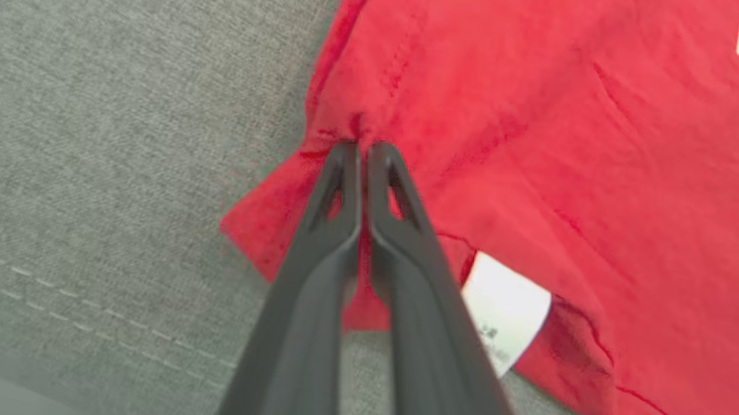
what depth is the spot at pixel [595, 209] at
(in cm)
16.2 cm
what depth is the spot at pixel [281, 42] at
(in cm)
12.7 cm
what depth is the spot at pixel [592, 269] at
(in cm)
16.1 cm
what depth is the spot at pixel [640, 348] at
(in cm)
16.7 cm
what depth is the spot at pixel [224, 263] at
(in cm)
12.9 cm
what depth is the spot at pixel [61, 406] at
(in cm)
12.7 cm
